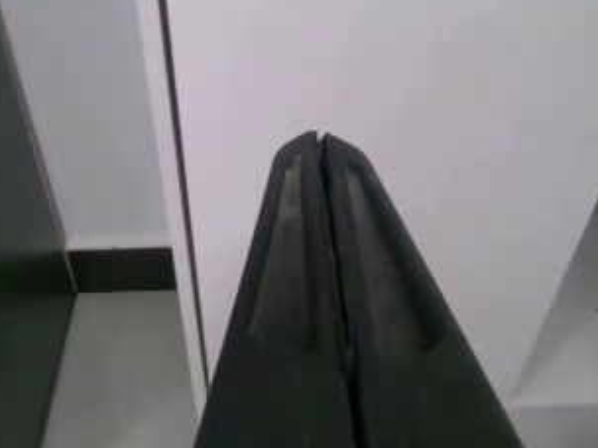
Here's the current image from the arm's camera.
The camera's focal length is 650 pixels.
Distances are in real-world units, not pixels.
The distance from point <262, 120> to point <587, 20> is 17.1 cm.
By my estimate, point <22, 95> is 61.8 cm from the camera.
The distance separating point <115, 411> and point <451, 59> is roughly 55.0 cm.
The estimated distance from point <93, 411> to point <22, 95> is 34.7 cm.
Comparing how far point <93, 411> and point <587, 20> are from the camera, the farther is point <93, 411>.
